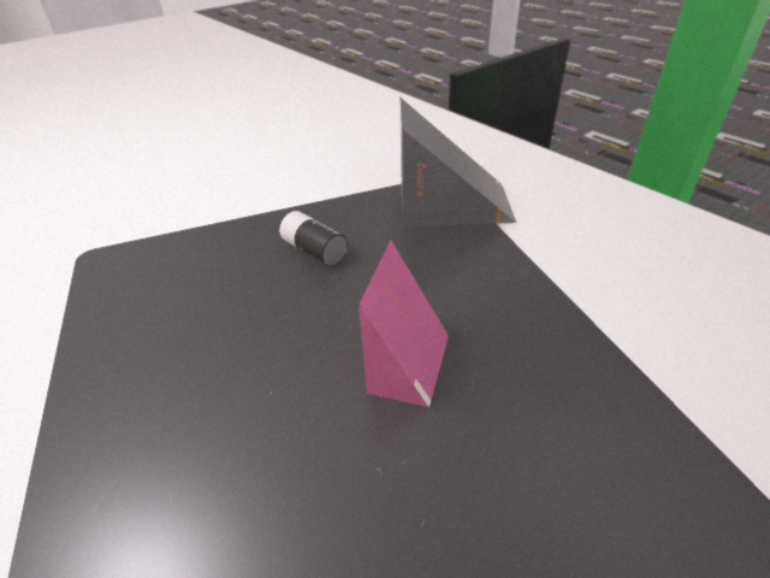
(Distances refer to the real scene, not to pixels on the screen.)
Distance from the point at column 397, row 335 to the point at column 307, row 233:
13.9 cm
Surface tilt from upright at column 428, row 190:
0°
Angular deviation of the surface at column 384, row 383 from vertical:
0°
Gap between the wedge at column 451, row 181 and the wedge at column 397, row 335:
11.7 cm
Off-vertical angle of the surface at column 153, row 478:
90°
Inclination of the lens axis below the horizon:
41°
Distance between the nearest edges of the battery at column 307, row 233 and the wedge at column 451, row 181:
5.9 cm
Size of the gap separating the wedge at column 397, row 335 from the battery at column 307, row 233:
7.7 cm
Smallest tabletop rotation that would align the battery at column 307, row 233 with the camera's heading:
45°
